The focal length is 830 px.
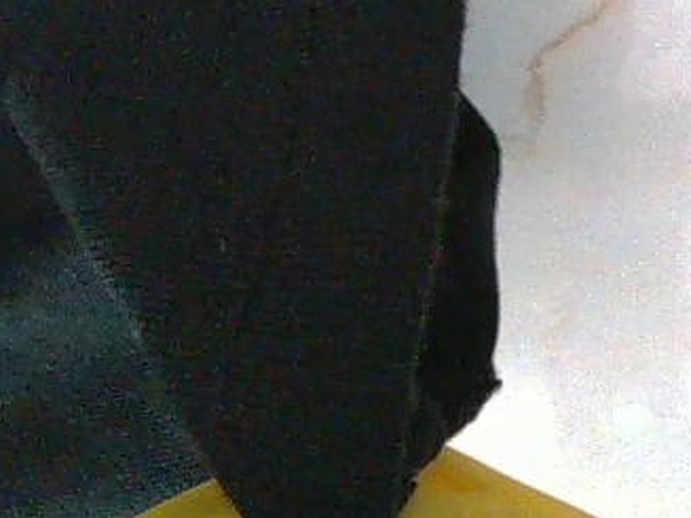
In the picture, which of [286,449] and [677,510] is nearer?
[286,449]

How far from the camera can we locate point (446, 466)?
8.4cm

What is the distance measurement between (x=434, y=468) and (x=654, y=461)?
0.230 feet

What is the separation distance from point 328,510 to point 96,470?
9.4cm

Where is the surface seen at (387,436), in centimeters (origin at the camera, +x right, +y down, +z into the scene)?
(0.4, 1.5, 7.4)

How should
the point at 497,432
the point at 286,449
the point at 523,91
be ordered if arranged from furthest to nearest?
1. the point at 497,432
2. the point at 523,91
3. the point at 286,449

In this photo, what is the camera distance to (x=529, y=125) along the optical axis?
0.124 meters

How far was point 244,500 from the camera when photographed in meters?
0.075

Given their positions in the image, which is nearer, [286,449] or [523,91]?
[286,449]

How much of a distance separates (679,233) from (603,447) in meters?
0.039

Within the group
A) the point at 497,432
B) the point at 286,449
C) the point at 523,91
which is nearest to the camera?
the point at 286,449

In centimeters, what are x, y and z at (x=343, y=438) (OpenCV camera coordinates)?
(0.0, 1.6, 7.5)

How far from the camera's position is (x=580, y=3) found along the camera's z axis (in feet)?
0.382

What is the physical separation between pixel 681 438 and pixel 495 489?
70mm

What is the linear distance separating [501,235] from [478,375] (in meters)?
0.031

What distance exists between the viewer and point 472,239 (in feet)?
0.375

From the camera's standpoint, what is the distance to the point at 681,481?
0.456ft

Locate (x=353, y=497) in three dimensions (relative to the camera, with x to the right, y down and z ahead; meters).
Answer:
(0.001, 0.020, 0.072)

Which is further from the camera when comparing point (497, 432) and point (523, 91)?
point (497, 432)

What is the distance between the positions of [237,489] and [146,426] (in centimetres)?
8.0

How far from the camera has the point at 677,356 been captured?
0.132 m

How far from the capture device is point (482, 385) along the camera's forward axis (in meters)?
0.107

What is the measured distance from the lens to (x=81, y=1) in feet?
0.403
